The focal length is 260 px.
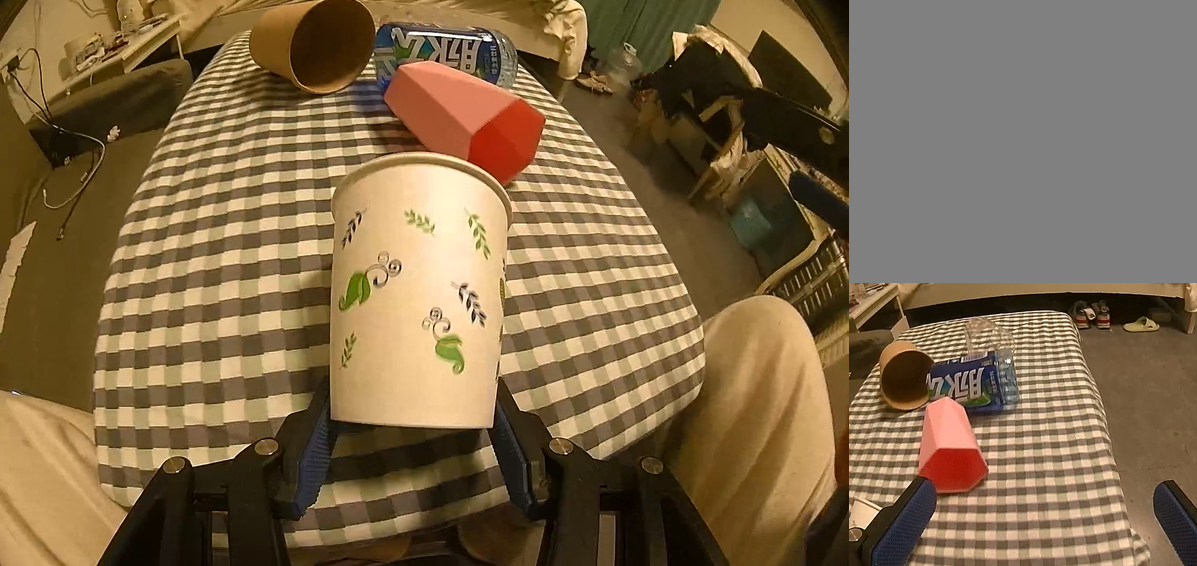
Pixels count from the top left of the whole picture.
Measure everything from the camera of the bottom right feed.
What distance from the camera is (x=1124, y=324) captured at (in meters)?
1.46

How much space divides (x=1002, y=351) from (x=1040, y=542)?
0.720 ft

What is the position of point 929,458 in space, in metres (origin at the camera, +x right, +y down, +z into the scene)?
(-0.082, 0.031, 0.219)

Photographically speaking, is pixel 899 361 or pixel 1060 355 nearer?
pixel 899 361

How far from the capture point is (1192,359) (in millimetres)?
1184

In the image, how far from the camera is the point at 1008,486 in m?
0.26

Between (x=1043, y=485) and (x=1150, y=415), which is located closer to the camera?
(x=1043, y=485)

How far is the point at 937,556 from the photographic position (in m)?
0.21

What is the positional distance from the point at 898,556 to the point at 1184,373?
137.6 cm

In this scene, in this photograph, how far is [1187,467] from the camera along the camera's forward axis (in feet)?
2.55

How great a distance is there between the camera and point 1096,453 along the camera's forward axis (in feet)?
0.90

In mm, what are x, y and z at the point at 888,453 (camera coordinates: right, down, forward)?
(-173, 40, 304)

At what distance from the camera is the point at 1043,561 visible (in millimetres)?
205

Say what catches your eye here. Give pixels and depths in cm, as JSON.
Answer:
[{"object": "brown paper cup", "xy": [904, 374], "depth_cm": 37.0}, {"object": "pink faceted cup", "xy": [950, 447], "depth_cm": 22.3}, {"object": "blue-labelled plastic bottle", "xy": [978, 379], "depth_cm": 29.7}]

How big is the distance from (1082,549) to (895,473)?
0.22 metres

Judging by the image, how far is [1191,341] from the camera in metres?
1.31

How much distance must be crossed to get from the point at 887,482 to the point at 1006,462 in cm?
14.6

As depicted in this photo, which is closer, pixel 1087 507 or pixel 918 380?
pixel 1087 507
